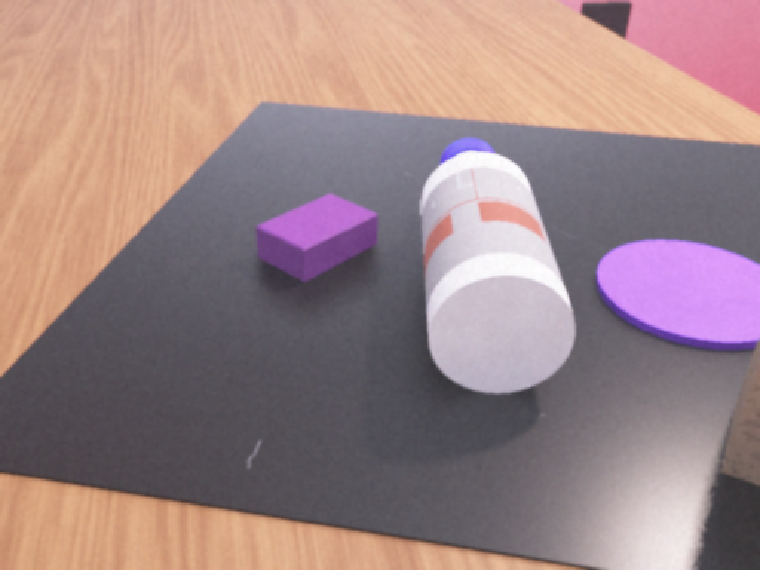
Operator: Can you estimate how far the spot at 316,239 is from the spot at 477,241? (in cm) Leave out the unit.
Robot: 9.5
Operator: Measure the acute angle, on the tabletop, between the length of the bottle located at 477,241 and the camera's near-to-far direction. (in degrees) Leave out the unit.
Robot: 0
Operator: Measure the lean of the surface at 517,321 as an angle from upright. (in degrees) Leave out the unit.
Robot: 0
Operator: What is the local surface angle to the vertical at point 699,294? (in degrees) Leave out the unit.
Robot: 90
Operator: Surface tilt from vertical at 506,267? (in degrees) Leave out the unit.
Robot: 88
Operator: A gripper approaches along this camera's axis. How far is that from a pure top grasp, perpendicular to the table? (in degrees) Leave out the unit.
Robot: 58
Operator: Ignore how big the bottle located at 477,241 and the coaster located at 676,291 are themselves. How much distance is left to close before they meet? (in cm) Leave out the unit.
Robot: 3.5
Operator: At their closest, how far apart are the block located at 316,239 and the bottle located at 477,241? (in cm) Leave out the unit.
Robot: 2.2
